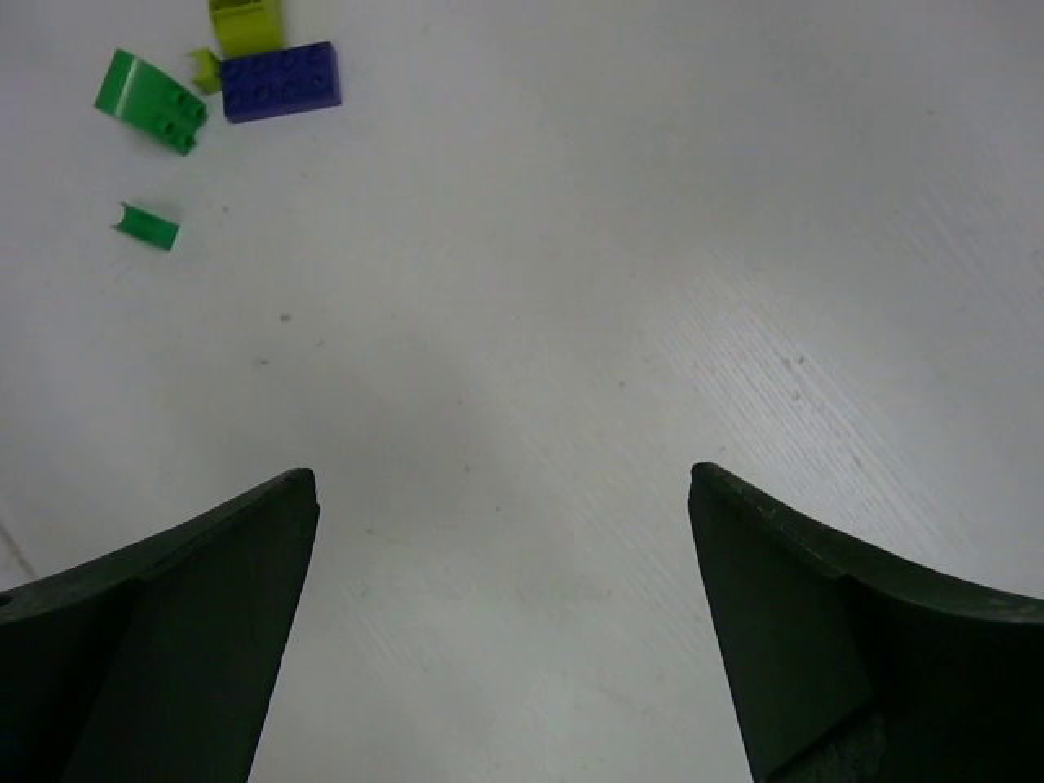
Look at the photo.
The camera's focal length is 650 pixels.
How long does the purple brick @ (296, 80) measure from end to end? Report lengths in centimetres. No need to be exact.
6cm.
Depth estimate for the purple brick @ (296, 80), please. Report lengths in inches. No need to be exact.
13in.
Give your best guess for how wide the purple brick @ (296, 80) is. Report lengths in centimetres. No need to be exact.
3cm.
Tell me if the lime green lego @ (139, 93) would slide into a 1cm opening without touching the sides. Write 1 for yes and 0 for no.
0
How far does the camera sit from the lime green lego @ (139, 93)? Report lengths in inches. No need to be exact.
12in.
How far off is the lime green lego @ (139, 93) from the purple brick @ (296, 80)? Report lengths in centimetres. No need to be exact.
8cm.
